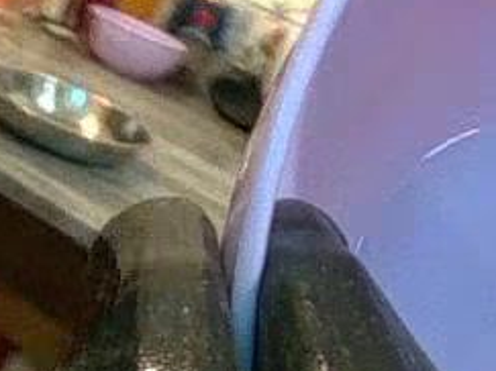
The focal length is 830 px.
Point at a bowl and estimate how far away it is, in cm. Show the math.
Pixel: (133, 47)
Opposite edges: (89, 26), (175, 69)
Size in pixels = sqrt((175 - 89)^2 + (69 - 26)^2) = 96 px
Actual size ≈ 12.6 cm
Distance from the camera = focal length * actual size / size in pixels = 830 * 12.6 / 96 = 108.9 cm
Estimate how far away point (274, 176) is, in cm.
7.7
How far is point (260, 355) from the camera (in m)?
0.070
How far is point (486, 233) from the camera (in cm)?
12.6
